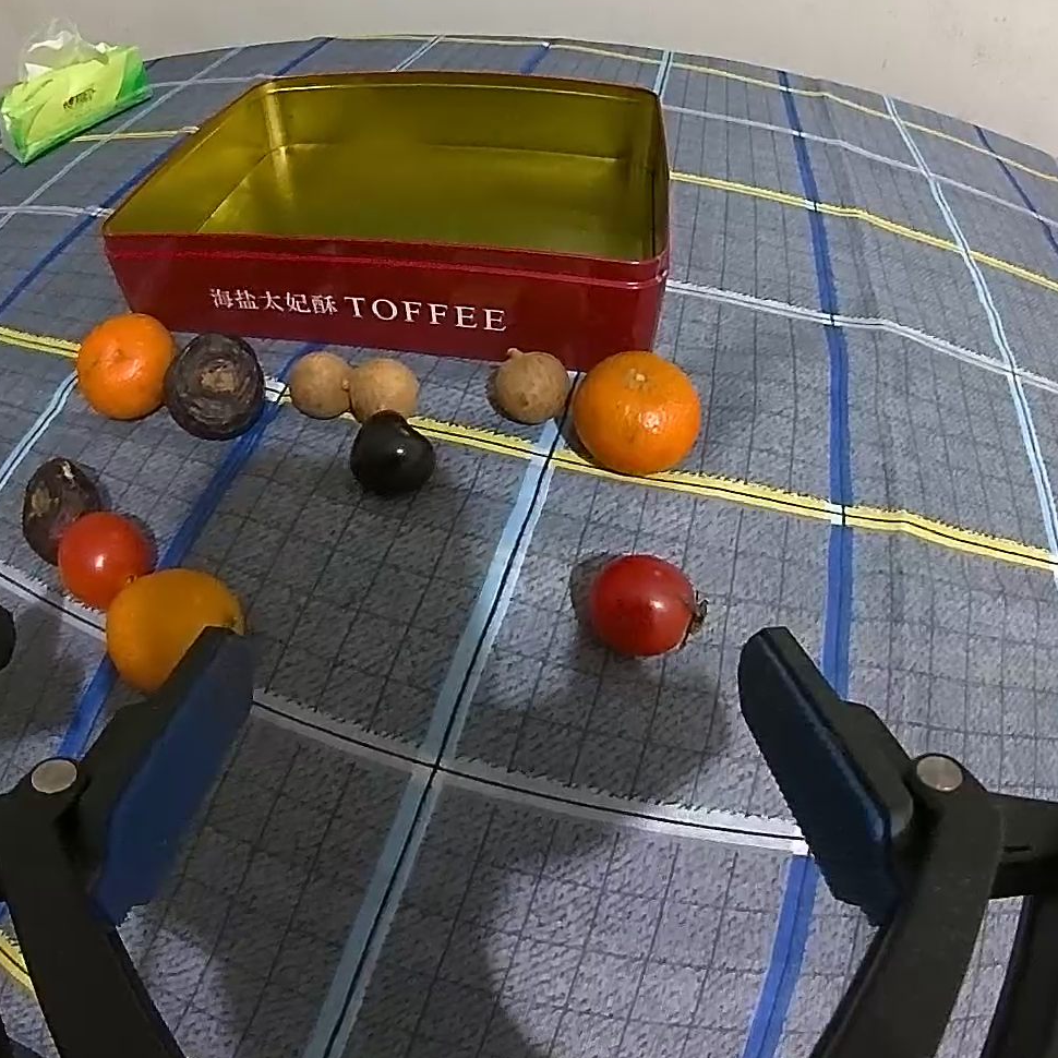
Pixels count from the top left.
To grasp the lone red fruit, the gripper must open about 29 mm.
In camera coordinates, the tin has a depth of 229 mm.
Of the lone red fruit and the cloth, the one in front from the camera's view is the lone red fruit.
